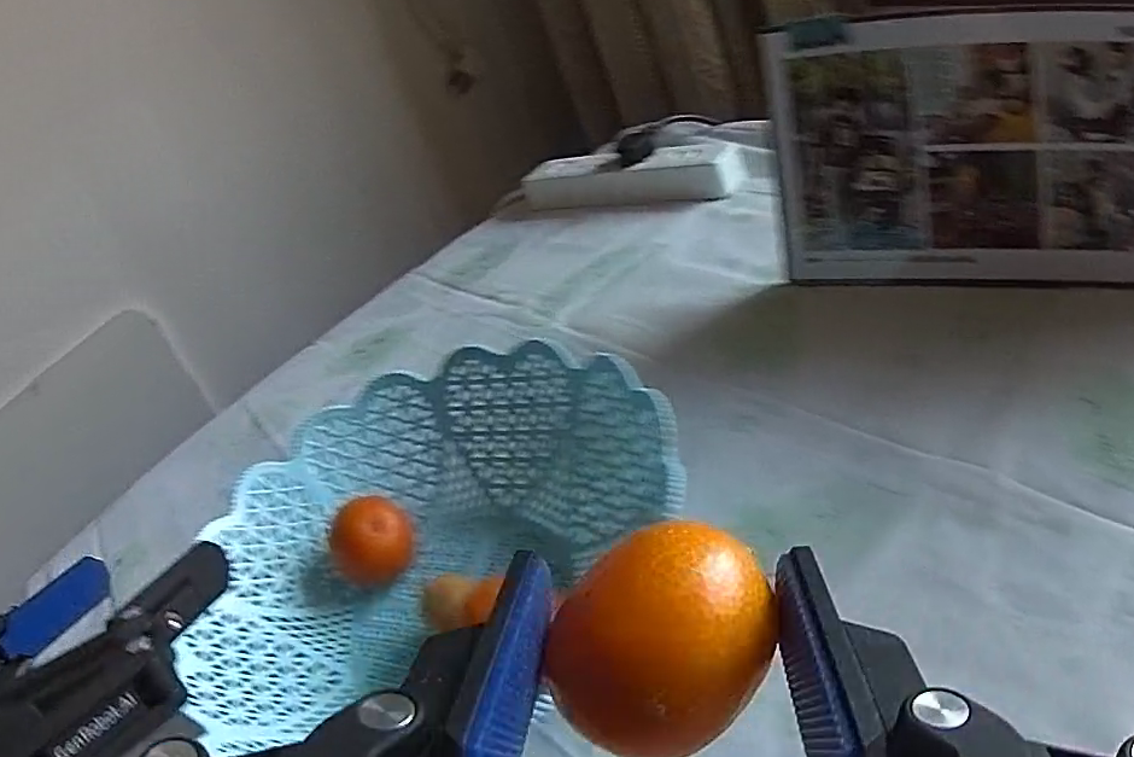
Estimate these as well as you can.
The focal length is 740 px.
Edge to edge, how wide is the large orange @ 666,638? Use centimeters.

3 cm

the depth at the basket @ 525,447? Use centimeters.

33 cm

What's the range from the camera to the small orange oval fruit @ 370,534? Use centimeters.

28 cm

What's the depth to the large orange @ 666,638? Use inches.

4 in

